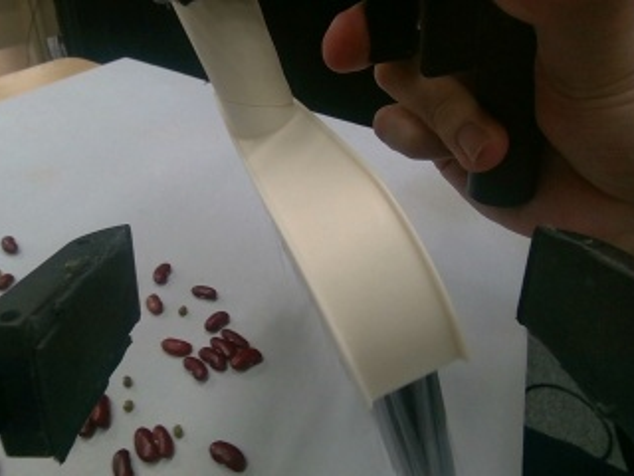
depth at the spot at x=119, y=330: 3 inches
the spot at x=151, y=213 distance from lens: 12 inches
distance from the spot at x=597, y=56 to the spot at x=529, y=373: 7 inches
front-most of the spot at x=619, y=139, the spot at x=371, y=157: the spot at x=619, y=139
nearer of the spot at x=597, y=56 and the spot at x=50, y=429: the spot at x=50, y=429
